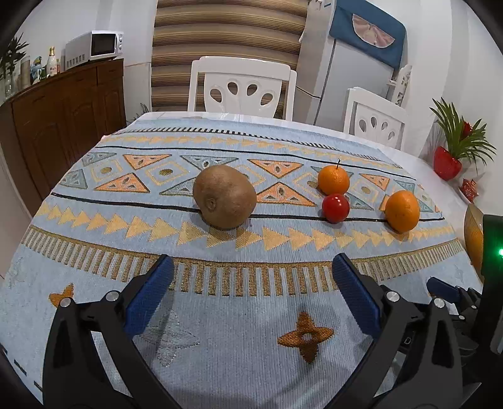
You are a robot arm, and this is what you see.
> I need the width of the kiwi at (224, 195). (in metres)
0.052 metres or so.
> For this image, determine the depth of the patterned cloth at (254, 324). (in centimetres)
Roughly 12.1 centimetres from the viewpoint.
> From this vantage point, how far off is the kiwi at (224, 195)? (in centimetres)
The kiwi at (224, 195) sits about 16.2 centimetres away.
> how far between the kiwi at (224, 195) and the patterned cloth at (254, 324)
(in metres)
Around 0.106 metres.
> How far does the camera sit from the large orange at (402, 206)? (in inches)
It's roughly 7.7 inches from the lens.
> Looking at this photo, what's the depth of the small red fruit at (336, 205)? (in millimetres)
About 200 millimetres from the camera.
